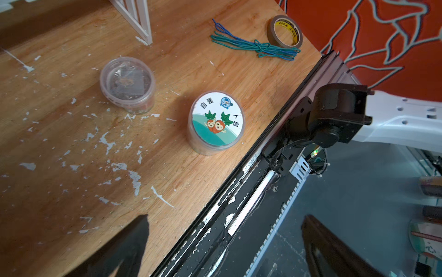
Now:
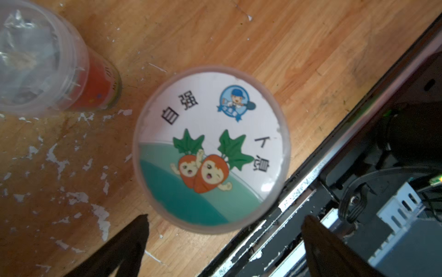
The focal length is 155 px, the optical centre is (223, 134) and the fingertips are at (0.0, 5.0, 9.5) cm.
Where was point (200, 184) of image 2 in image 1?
[215, 130]
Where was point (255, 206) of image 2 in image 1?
[234, 139]
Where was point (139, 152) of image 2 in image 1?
[192, 117]
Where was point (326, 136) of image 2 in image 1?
[262, 132]
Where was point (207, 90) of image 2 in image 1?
[216, 98]
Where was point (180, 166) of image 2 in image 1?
[207, 123]
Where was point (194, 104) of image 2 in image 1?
[212, 102]
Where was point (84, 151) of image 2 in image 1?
[127, 137]
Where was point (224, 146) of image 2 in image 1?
[222, 117]
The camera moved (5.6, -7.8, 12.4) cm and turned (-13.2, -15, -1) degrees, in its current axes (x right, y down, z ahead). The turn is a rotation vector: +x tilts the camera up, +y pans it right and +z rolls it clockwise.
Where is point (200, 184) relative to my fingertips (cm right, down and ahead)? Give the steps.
In image 1: (215, 130)
Lens distortion: small
With the camera's turn undone = (215, 130) rotated by (13.2, 15, 1) degrees = (257, 93)
Shift in y = 93 - 184 = -91 px
Pixels from centre = 93 - 134 = -41 px
Depth = (focal length * move down - pixels from centre * move ahead) / shift = (155 * (-7.8) - (-41) * 12.4) / (-91) = (-1209 - (-508.4)) / (-91) = -700.6 / (-91) = 7.7 cm
Right of the camera = (x - centre x) * depth / focal length = (200 - 223) * 7.7 / 155 = -1.1 cm
Down from the camera = (y - centre y) * depth / focal length = (184 - 134) * 7.7 / 155 = 2.5 cm
Offset = (right, down, depth) - fingertips = (-1.1, 2.5, 7.7) - (0.0, 5.0, 9.5) = (-1.1, -2.5, -1.8) cm
Would closing now pinch that exact spot? no
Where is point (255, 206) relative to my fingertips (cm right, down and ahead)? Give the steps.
In image 1: (234, 139)
Lens distortion: small
With the camera's turn undone = (234, 139) rotated by (13.2, 15, 1) degrees = (278, 103)
Shift in y = 103 - 206 = -103 px
Pixels from centre = 103 - 134 = -31 px
Depth = (focal length * move down - pixels from centre * move ahead) / shift = (155 * (-7.8) - (-31) * 12.4) / (-103) = (-1209 - (-384.4)) / (-103) = -824.6 / (-103) = 8.0 cm
Right of the camera: about 1.7 cm
Down from the camera: about 3.5 cm
Offset = (right, down, depth) - fingertips = (1.7, 3.5, 8.0) - (0.0, 5.0, 9.5) = (1.7, -1.5, -1.5) cm
Would closing now pinch that exact spot? no
